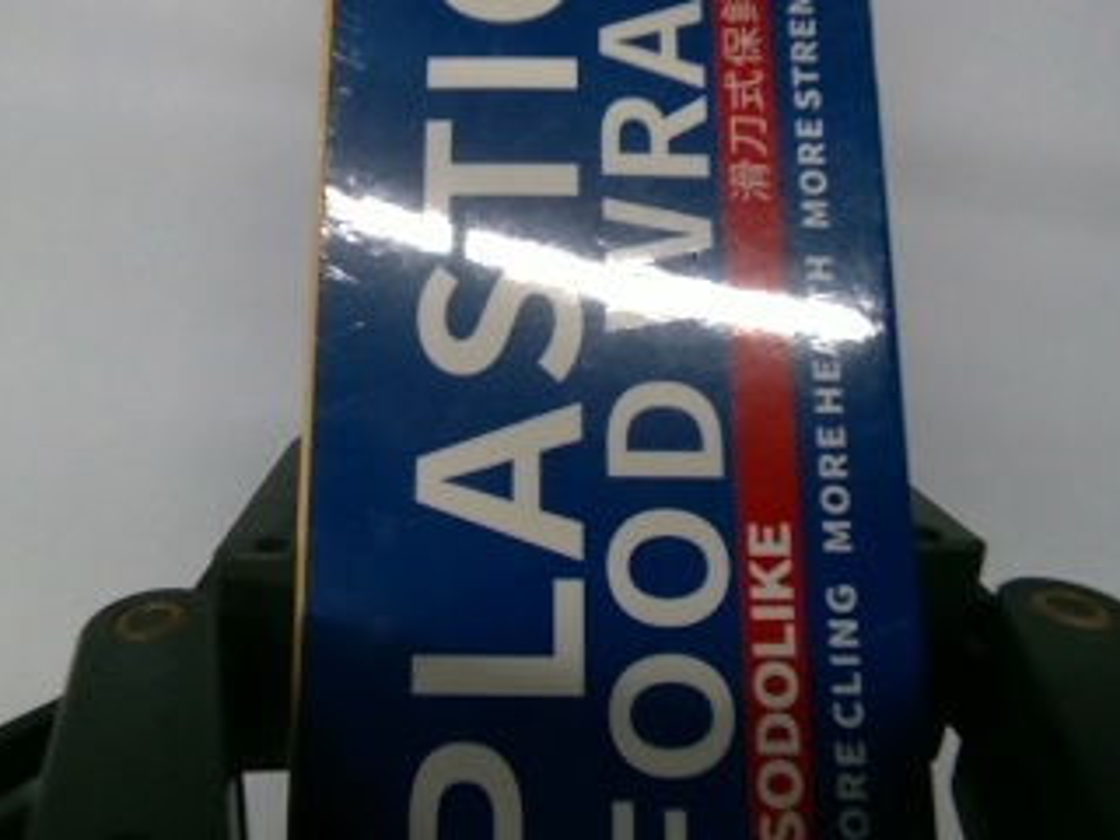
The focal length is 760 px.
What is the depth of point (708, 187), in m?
0.06
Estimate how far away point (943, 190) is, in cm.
12.6
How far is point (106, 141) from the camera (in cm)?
12.5
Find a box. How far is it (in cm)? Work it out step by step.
Location: (610, 642)
Edge pixels: (309, 420), (901, 420)
Size in pixels = 901 − 309 = 592 px
Actual size ≈ 4.5 cm
Distance = focal length × actual size ÷ size in pixels = 760 × 4.5 ÷ 592 = 5.8 cm
